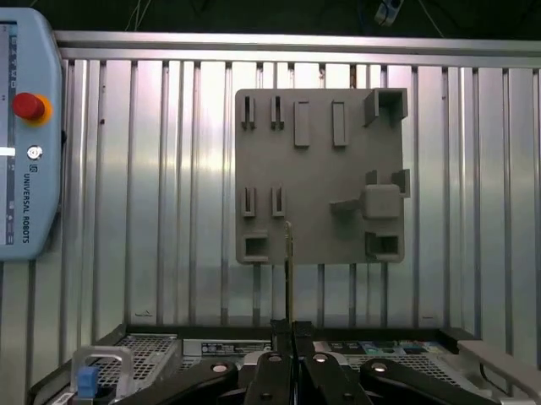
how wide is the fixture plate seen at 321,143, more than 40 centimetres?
no

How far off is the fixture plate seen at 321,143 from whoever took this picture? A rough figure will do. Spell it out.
forty-one centimetres

